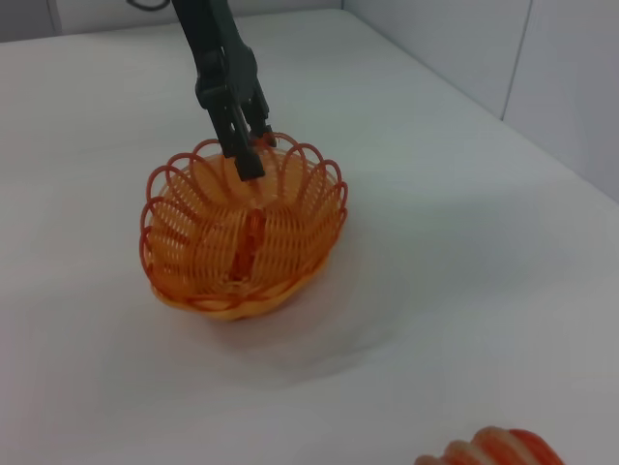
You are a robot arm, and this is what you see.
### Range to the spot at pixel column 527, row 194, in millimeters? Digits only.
495

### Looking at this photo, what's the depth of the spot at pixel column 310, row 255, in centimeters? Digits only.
38.9

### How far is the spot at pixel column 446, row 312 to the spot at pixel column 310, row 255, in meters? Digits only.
0.095

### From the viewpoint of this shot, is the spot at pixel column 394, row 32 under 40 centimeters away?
No

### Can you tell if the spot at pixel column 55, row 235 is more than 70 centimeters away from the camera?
No

